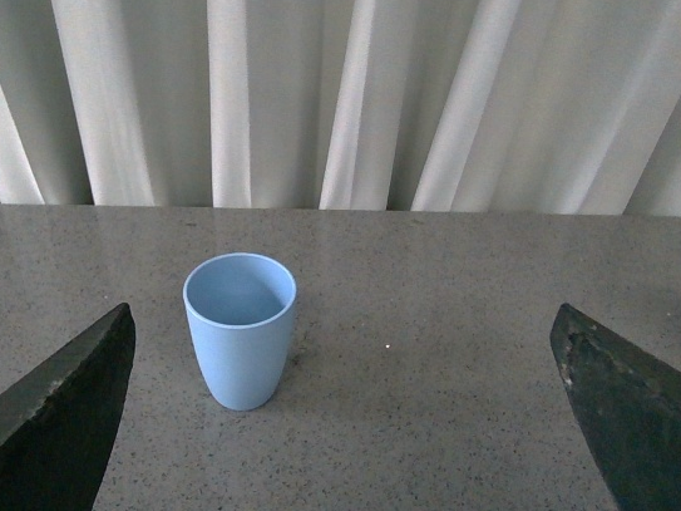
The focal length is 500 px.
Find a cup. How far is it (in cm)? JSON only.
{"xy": [241, 335], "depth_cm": 31.7}
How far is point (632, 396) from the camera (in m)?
0.08
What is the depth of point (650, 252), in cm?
58.6
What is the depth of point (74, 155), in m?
0.63
